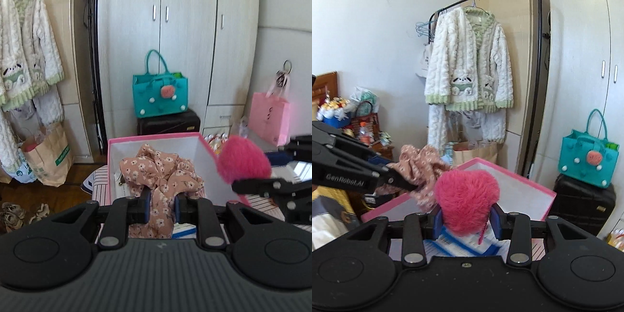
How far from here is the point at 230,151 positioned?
0.529 ft

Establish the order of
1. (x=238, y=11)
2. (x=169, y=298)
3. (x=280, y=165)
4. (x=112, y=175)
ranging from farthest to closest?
(x=238, y=11), (x=112, y=175), (x=280, y=165), (x=169, y=298)

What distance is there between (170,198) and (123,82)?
97.4 cm

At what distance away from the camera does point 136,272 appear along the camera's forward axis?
45mm

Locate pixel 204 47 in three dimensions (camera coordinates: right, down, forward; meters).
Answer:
(0.288, -0.653, 0.910)

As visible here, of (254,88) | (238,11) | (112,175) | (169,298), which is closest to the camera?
(169,298)

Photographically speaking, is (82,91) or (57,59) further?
(82,91)

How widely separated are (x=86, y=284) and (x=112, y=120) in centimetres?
112.6

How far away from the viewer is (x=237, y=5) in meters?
0.737

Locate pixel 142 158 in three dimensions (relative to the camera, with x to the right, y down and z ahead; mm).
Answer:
(-12, 2, 159)

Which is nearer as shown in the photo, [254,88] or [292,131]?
[292,131]

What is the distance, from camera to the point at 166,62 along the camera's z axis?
0.941 meters

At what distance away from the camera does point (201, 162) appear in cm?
39.4

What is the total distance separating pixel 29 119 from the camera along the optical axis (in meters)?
1.061

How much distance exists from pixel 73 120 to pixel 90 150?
0.906ft

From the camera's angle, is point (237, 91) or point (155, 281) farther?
point (237, 91)

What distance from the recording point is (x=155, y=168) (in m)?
0.147

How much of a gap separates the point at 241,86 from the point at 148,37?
2.413 feet

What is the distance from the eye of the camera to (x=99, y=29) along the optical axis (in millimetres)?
748

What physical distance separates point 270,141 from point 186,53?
0.718 m

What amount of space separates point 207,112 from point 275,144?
0.530m

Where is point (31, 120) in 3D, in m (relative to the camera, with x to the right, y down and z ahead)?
(-0.919, -0.250, 1.068)

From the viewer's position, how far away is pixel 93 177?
0.468m
